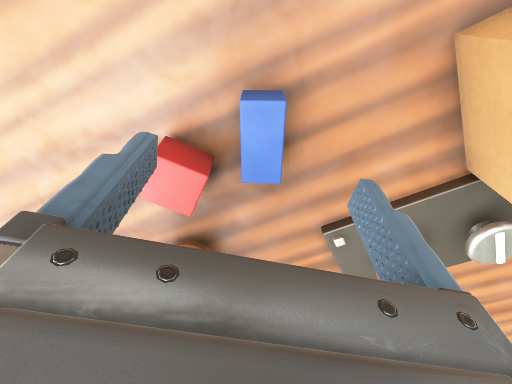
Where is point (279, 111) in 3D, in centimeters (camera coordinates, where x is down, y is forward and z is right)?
(-5.2, 17.7, 1.5)

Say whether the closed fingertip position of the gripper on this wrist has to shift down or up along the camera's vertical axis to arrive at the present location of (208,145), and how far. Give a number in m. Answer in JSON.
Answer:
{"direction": "up", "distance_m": 0.027}

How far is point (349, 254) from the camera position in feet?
0.886

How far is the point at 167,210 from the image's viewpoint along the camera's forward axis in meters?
0.258

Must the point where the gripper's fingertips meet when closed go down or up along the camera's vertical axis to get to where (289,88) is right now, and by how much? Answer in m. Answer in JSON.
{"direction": "up", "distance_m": 0.063}

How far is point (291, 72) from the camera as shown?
0.622 feet

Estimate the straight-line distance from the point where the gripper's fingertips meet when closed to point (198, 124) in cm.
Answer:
8.5

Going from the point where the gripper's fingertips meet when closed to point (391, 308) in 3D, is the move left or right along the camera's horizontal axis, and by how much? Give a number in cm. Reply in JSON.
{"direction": "right", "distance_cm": 2.9}

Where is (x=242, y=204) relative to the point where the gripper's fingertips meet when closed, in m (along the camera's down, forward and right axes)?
(0.022, 0.100, -0.014)

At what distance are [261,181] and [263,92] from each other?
6.3 centimetres

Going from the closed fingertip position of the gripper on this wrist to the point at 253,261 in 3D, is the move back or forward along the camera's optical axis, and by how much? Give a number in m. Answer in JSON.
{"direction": "back", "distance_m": 0.086}

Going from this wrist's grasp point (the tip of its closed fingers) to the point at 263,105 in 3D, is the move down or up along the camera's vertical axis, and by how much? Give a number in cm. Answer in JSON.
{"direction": "up", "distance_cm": 4.4}

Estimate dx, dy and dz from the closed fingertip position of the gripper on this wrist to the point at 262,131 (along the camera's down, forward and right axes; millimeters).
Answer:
(-30, 32, 2)

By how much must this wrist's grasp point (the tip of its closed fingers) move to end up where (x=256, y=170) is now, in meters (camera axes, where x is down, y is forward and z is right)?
(-0.005, 0.048, -0.002)

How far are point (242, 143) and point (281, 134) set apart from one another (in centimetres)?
2.7

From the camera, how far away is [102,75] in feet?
0.631

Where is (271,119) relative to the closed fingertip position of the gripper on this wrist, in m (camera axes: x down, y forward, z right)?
(-0.037, 0.027, 0.008)

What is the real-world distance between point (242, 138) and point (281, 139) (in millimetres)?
27

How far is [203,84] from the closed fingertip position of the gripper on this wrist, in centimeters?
8.7

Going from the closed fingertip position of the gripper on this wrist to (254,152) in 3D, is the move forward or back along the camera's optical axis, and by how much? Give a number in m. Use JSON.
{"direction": "forward", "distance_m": 0.040}
